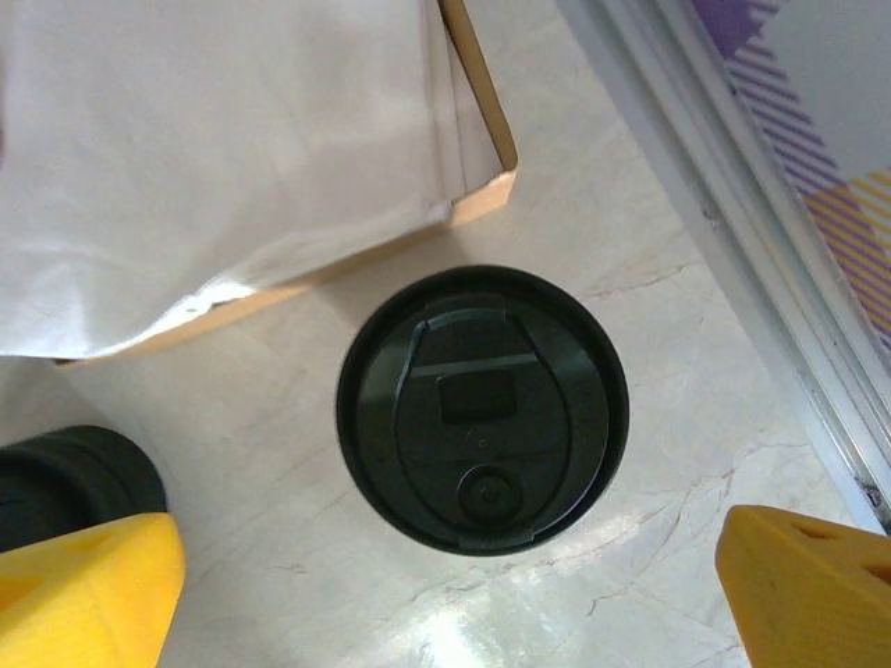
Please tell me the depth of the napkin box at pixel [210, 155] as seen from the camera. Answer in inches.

It's roughly 9.6 in from the lens.

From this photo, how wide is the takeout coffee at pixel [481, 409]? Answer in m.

About 0.084 m across.

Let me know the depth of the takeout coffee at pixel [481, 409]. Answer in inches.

6.1 in from the camera.

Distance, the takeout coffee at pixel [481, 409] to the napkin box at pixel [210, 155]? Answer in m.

Somewhere around 0.178 m.

